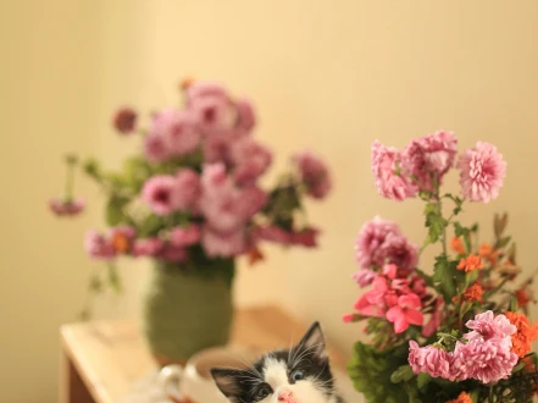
(1) I'm curious how long the pink flower bouquet is.
(A) 106 cm (B) 20 cm (C) 34 cm (D) 60 cm
Solution: (C) 34 cm
(2) Not the length, the width: how wide is the green ceramic vase at (188,308)?
(A) 12 cm (B) 6 cm
Solution: (A) 12 cm
(3) Find the depth of the flower arrangement in glass jar.
(A) 62 cm (B) 115 cm
Solution: (B) 115 cm
